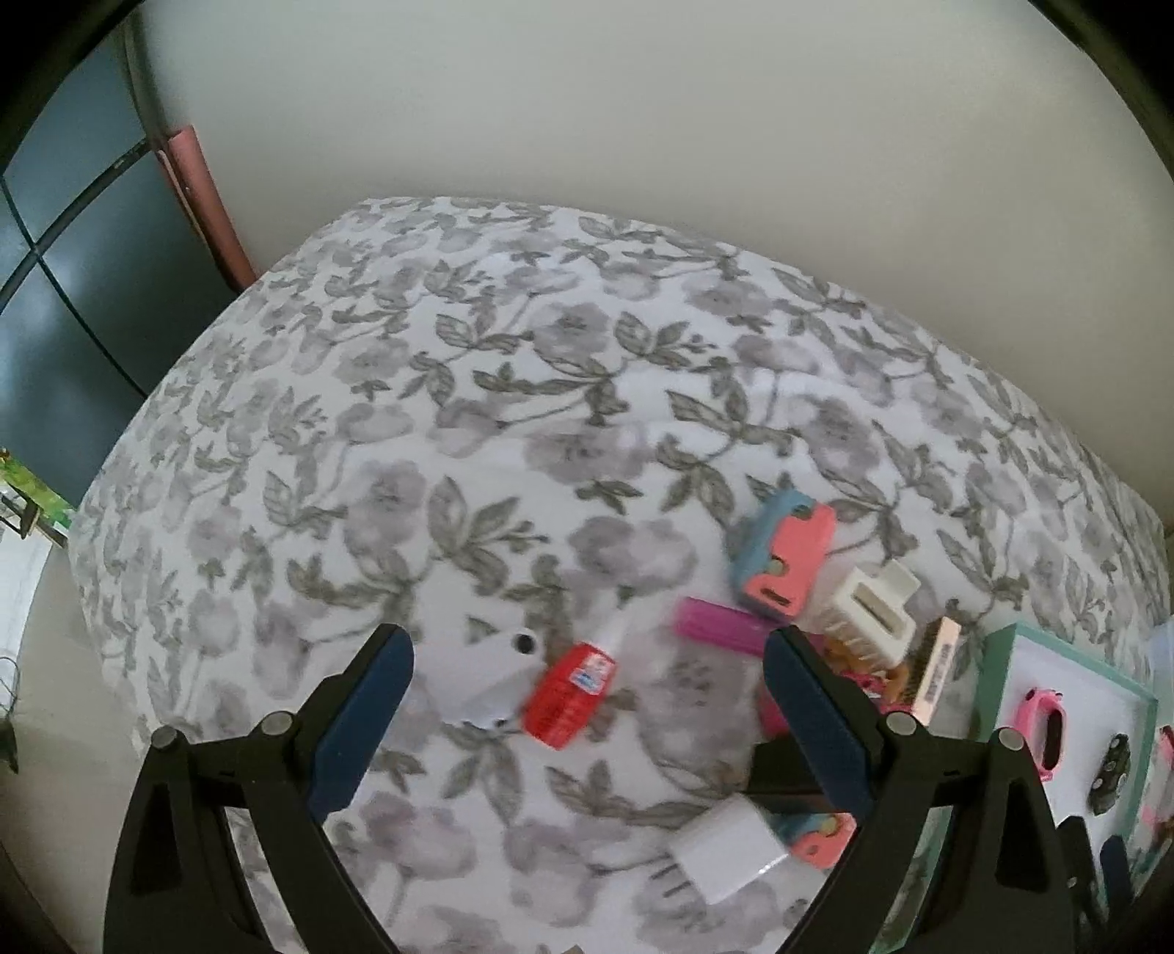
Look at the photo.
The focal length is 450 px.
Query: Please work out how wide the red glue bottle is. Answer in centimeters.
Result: 2.8
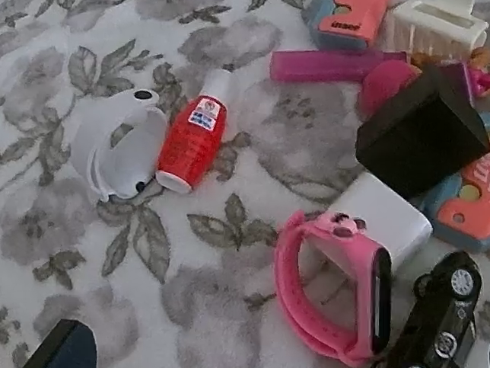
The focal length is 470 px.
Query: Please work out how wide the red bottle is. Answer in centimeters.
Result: 2.8
